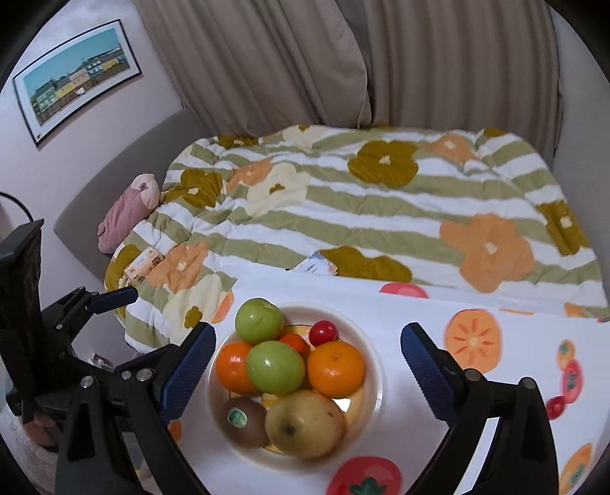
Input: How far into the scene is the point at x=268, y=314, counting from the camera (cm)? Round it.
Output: around 24 cm
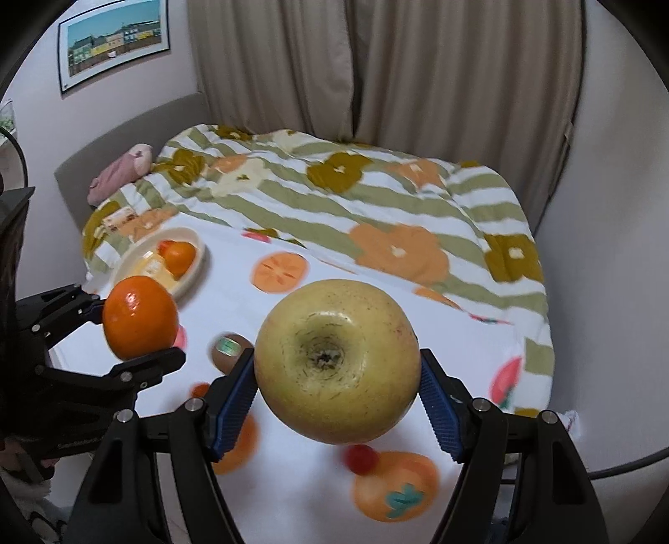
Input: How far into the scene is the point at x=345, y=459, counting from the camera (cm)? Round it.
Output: around 20 cm
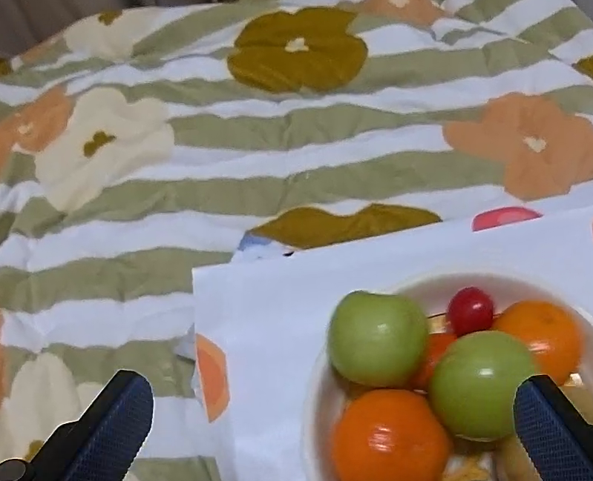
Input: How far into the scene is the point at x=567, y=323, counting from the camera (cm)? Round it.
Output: around 22 cm
